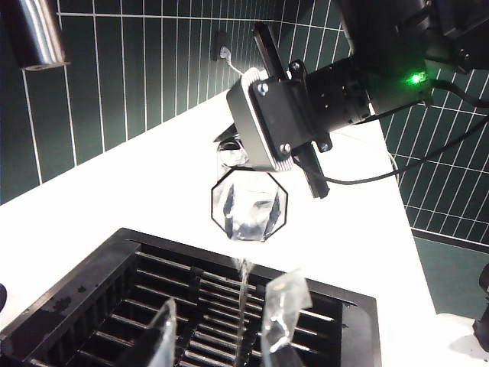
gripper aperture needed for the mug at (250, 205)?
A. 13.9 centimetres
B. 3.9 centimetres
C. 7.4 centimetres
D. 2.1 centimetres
C
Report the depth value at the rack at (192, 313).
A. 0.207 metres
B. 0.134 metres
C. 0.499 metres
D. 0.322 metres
C
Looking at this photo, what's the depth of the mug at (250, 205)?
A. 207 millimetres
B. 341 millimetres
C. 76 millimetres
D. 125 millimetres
B
